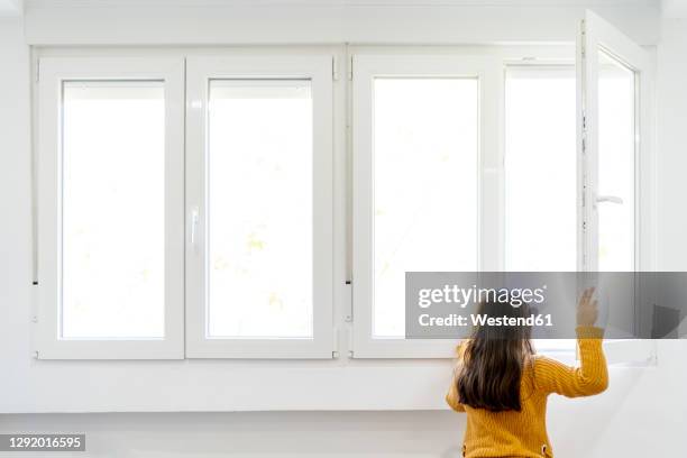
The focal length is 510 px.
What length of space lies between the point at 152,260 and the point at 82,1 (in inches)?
37.8

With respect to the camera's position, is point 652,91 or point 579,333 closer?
point 579,333

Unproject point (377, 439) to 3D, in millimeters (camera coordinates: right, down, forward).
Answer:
(125, 768, 1872)

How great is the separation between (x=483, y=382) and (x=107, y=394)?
1.29 m

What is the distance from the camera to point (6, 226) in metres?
1.85

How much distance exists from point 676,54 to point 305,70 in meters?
1.34

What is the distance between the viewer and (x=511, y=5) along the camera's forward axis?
1.83 metres

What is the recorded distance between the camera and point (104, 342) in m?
1.84

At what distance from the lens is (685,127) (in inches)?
73.4

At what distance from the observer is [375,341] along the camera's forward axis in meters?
1.84

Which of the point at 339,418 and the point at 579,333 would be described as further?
the point at 339,418

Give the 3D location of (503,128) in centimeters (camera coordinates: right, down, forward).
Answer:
(58, -36, 185)

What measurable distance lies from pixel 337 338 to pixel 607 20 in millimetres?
1499

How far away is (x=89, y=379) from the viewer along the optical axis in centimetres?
182

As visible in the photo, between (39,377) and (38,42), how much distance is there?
1.20 meters

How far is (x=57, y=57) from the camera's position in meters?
1.86

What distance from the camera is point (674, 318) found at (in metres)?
1.87

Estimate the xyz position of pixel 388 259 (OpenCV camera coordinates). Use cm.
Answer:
(17, 11, 188)

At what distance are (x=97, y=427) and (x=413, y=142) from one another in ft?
5.13

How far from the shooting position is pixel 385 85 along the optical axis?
1869mm
